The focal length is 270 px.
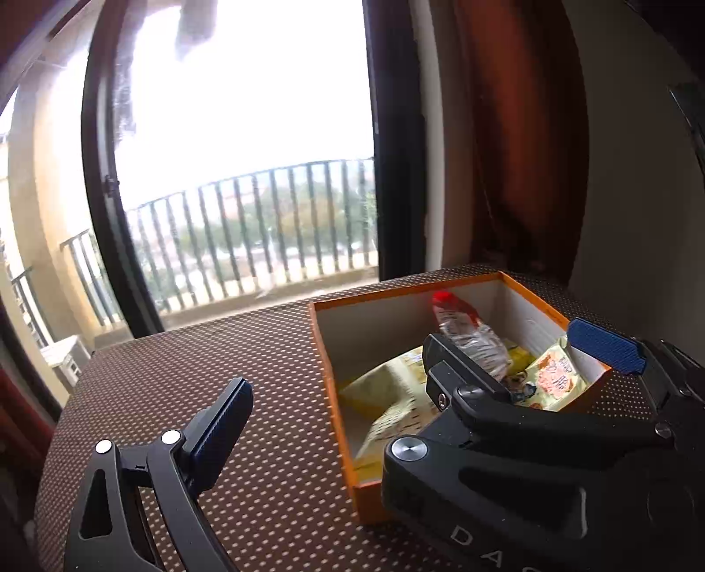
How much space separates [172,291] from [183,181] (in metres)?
0.30

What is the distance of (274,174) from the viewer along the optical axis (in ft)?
1.91

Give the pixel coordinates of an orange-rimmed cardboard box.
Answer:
(327, 379)

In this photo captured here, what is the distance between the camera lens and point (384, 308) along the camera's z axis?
37.6cm

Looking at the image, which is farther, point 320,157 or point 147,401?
point 320,157

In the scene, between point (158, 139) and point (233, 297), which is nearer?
point (158, 139)

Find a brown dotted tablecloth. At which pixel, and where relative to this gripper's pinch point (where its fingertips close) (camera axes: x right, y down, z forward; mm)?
(212,352), offset (-266, 57, 318)

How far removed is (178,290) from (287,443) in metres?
0.58

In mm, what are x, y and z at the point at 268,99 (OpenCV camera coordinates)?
(-208, -477, 483)

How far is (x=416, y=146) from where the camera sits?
0.58 m

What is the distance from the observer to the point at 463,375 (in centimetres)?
9.3

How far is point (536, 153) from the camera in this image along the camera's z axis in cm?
42.6

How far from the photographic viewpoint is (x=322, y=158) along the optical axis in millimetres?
591

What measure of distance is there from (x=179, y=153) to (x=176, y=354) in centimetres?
46.9

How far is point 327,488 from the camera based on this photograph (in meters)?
0.23

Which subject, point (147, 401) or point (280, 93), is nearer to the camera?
point (147, 401)

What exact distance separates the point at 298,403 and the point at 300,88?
663 mm

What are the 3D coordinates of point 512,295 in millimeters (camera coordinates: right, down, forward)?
(243, -12, 379)

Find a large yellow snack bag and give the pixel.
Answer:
(388,390)

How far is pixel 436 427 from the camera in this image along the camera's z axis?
0.08 metres
